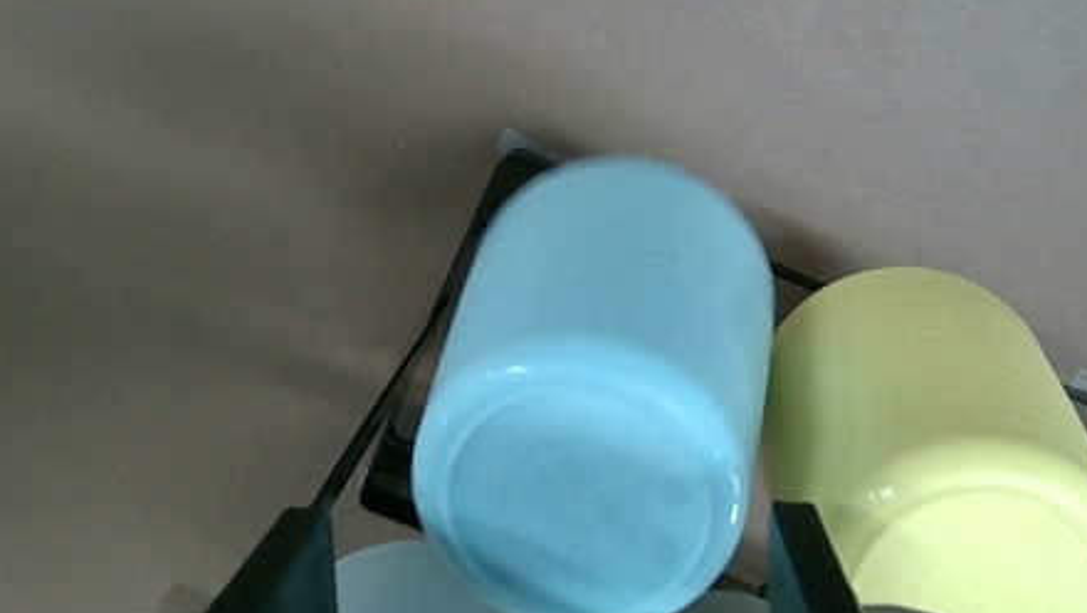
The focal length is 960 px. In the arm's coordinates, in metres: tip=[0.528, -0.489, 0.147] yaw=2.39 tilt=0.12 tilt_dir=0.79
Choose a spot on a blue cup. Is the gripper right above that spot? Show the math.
Blue cup: at (599, 391)
Where the gripper would land: (553, 530)
Gap right in the picture ≈ 0.009 m
Gap up in the picture ≈ 0.026 m
Picture right, in the arm's axes = (cos(yaw), sin(yaw)) = (cos(2.39), sin(2.39)) = (-0.731, 0.683)
Picture up, in the arm's axes = (-sin(yaw), cos(yaw)) = (-0.683, -0.731)
Move = gap right × picture right + gap up × picture up = 0.009 × (-0.731, 0.683) + 0.026 × (-0.683, -0.731) = (-0.024, -0.013) m
Goal = tip + move = (0.528, -0.489) + (-0.024, -0.013) = (0.504, -0.502) m
Length of the move = √((-0.024)² + (-0.013)²) = 0.027 m
Lined up (within 0.02 m)? 0.027 ≥ 0.02, so no
